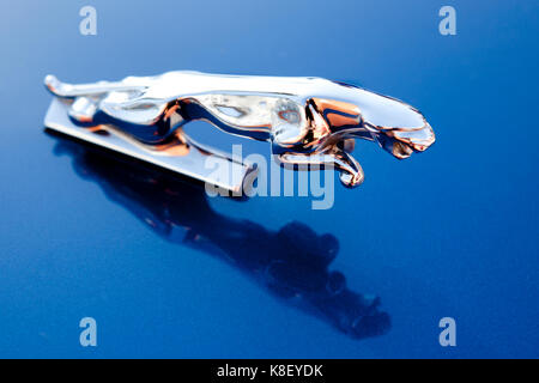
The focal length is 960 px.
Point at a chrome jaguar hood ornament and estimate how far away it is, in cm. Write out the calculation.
Position in the image: (235, 111)
Opposite edges: (52, 111), (432, 133)
Size in the image = √((432 - 52)² + (133 - 111)²) = 381 px
True size ≈ 16.5 cm
Depth = focal length × true size / size in the image = 960 × 16.5 / 381 = 41.6 cm
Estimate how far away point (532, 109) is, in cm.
47.3
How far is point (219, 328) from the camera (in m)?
0.410
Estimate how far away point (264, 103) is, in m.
0.408
